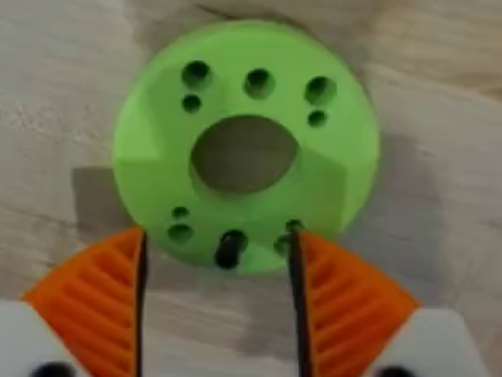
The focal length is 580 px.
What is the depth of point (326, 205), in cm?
20.0
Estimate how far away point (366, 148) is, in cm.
18.9
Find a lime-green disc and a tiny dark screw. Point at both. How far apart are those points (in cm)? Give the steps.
Lime-green disc: pixel (156, 151), depth ≈ 18.9 cm
Tiny dark screw: pixel (227, 248), depth ≈ 20.3 cm
Offset in the image plane ≈ 4.0 cm
Depth offset = 20.3 - 18.9 = 1.4 cm
Straight-line distance = √(offset in the image plane² + depth offset²) = √(4.0² + 1.4²) = 4.2 cm
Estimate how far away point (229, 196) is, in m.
0.21
